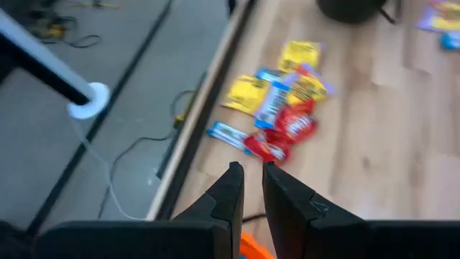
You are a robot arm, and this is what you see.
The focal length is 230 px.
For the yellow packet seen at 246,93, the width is 7 cm.
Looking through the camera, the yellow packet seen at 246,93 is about 45 cm away.
